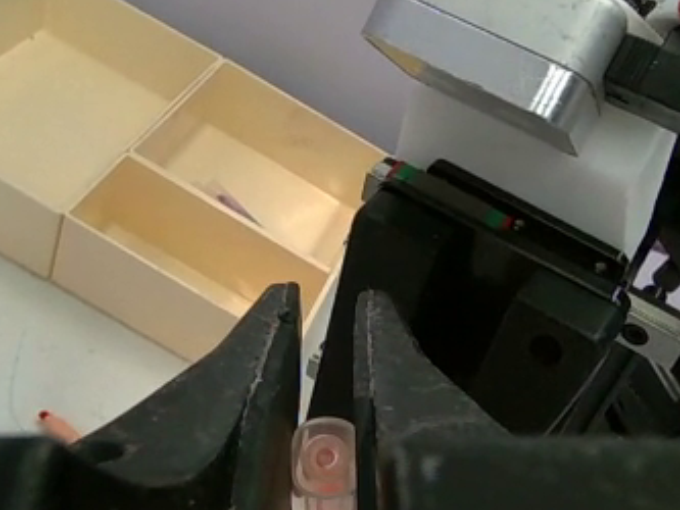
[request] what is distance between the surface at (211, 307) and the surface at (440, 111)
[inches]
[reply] 13.6 inches.
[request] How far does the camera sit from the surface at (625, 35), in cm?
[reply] 13.1 centimeters.
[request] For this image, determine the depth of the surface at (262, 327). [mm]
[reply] 122 millimeters.
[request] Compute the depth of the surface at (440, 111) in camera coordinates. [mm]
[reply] 178 millimeters.
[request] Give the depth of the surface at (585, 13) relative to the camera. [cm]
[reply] 12.7 centimeters.
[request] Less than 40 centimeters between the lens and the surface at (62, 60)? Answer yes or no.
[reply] No.
